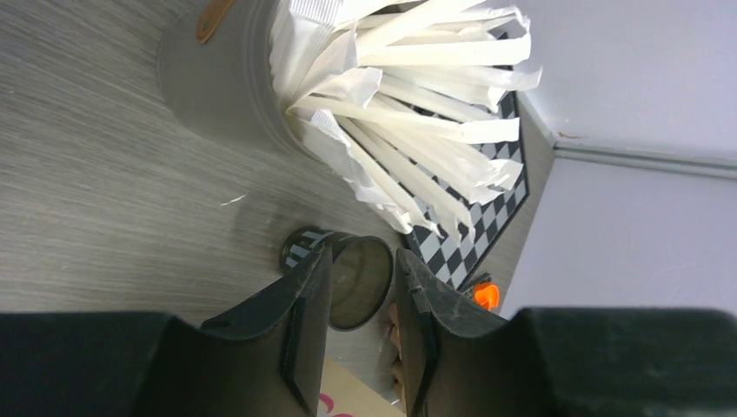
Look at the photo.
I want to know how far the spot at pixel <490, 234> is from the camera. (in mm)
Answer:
655 millimeters.
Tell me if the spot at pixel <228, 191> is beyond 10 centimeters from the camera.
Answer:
Yep.
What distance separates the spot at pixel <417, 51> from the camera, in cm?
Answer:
20.3 centimeters.
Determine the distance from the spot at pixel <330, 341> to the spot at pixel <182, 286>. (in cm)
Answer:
20.6 centimeters.
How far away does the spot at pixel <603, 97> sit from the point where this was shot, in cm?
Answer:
62.0 centimeters.
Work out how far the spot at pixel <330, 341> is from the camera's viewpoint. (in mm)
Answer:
461 millimeters.
